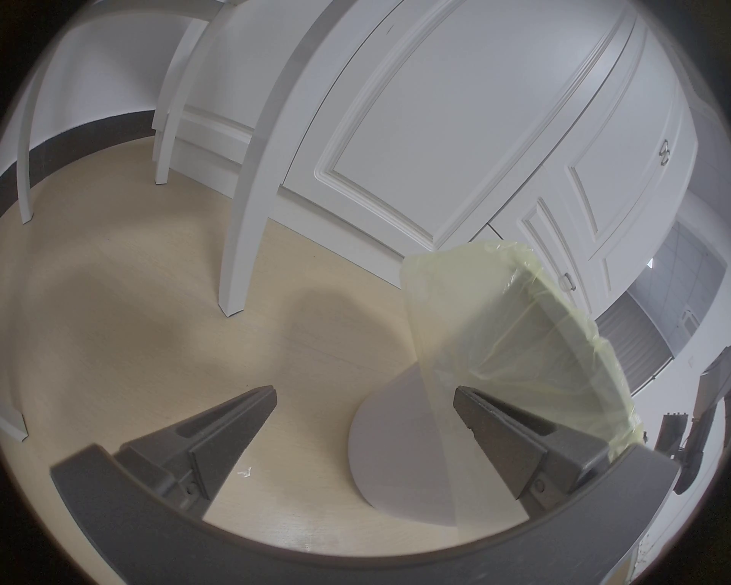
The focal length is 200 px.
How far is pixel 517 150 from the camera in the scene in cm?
26.7

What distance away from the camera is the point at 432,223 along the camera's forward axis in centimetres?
39.1

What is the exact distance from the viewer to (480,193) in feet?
1.104

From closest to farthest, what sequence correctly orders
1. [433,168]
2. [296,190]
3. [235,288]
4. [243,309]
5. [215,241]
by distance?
1. [235,288]
2. [243,309]
3. [215,241]
4. [433,168]
5. [296,190]

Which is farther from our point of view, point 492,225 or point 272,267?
point 492,225

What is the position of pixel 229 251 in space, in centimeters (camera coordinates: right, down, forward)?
(-12.7, -4.0, 16.0)

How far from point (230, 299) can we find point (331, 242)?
282mm

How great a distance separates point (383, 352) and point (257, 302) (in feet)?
0.713

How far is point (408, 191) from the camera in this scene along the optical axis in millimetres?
350

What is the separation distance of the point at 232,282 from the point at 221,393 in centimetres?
11.5

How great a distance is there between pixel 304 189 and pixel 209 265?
8.88 inches

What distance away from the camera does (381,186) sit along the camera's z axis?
348mm

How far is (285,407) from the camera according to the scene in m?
0.187

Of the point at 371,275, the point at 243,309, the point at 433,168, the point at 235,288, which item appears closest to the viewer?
the point at 235,288

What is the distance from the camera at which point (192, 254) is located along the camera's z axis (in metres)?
0.231

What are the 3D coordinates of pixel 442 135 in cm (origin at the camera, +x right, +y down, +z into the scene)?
(13.7, -28.0, 27.5)

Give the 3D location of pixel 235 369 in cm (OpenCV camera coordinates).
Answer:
(-14.1, 8.2, 18.3)

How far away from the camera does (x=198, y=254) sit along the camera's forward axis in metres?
0.238

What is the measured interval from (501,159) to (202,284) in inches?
21.44

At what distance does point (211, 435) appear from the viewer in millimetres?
43

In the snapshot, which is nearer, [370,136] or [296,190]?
[370,136]

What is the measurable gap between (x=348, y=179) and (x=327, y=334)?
28.5cm

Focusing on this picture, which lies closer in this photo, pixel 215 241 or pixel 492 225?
pixel 215 241
